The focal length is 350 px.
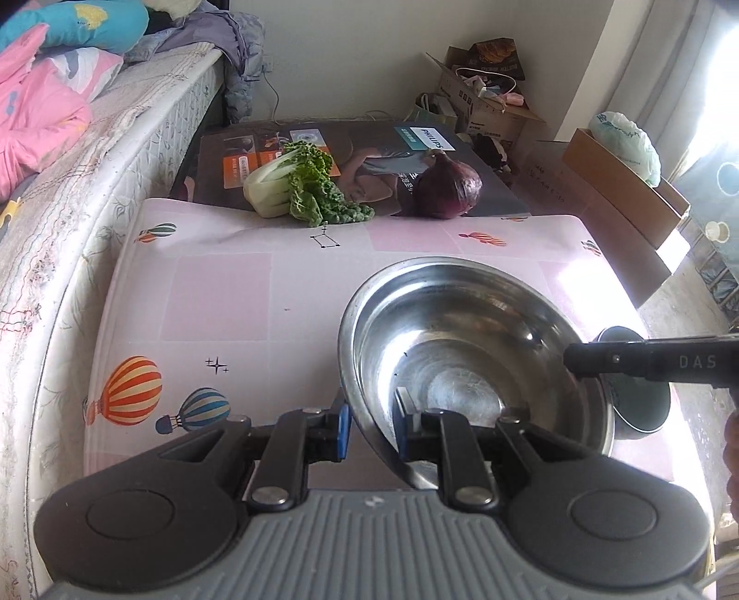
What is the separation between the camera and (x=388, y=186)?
0.51m

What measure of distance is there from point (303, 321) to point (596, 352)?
223 millimetres

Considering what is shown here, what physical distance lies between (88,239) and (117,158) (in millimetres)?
142

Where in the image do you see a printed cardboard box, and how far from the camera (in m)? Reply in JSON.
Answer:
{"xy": [370, 153], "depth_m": 0.560}

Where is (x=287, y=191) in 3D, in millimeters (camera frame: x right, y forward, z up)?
(-100, 385, 148)

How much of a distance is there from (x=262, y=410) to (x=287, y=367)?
0.04m

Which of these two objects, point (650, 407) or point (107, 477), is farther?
point (650, 407)

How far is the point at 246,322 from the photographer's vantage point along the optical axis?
0.28 metres

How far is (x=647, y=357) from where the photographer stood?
0.417 feet

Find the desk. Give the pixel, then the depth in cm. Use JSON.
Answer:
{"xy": [222, 296], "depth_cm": 29.0}

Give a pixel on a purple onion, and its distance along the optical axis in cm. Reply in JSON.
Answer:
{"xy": [446, 185], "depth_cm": 42.8}

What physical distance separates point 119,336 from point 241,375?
132mm

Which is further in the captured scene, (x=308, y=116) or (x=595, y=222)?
(x=308, y=116)

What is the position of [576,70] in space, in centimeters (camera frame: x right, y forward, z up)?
(78.1, 88.1, 92.9)

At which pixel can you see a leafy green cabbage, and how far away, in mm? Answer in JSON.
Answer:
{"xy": [296, 185], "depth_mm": 373}

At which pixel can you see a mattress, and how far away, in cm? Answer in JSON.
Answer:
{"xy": [93, 194], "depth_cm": 31.7}

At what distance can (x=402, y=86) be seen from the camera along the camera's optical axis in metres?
1.36

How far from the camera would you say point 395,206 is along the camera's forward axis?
0.48 m

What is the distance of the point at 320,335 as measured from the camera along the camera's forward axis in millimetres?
284

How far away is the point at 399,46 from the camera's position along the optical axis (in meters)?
1.20

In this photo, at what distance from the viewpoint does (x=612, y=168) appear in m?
0.67

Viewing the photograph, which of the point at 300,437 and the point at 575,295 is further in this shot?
the point at 575,295
